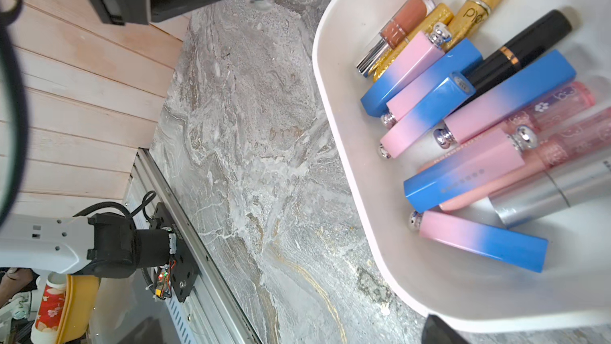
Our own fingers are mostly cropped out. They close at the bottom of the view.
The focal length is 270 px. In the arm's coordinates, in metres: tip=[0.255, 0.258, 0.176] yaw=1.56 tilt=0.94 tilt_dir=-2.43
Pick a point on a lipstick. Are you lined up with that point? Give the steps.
Lipstick: at (518, 249)
Where the gripper would land if it went straight down: (403, 291)
Offset right in the image ≈ 0.056 m
Offset up in the image ≈ 0.025 m
Image right, in the arm's axes = (cos(yaw), sin(yaw)) = (cos(1.56), sin(1.56)) = (0.011, 1.000)
Image up, in the arm's axes = (-sin(yaw), cos(yaw)) = (-1.000, 0.011)
Move = offset right × image right + offset up × image up = 0.056 × (0.011, 1.000) + 0.025 × (-1.000, 0.011) = (-0.024, 0.056) m
New position = tip + move = (0.255, 0.258) + (-0.024, 0.056) = (0.231, 0.314) m
Length of the move = √((-0.024)² + 0.056²) = 0.061 m
Lined up (within 0.02 m)? 0.061 ≥ 0.02, so no
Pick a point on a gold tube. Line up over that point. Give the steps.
Gold tube: at (441, 15)
Where the gripper would land if it went straight down: (403, 291)
Offset right in the image ≈ 0.028 m
Offset up in the image ≈ 0.192 m
Image right, in the arm's axes = (cos(yaw), sin(yaw)) = (cos(1.56), sin(1.56)) = (0.011, 1.000)
Image up, in the arm's axes = (-sin(yaw), cos(yaw)) = (-1.000, 0.011)
Move = offset right × image right + offset up × image up = 0.028 × (0.011, 1.000) + 0.192 × (-1.000, 0.011) = (-0.192, 0.030) m
New position = tip + move = (0.255, 0.258) + (-0.192, 0.030) = (0.063, 0.288) m
Length of the move = √((-0.192)² + 0.030²) = 0.194 m
Lined up to begin with (within 0.02 m)? 0.194 ≥ 0.02, so no
